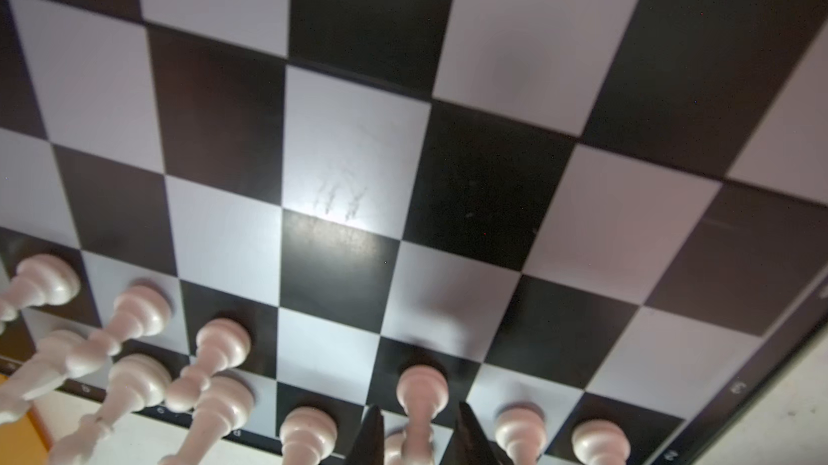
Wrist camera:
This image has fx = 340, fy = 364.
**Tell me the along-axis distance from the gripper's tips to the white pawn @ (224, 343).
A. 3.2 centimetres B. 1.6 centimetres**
B

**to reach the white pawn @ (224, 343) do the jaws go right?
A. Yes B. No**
B

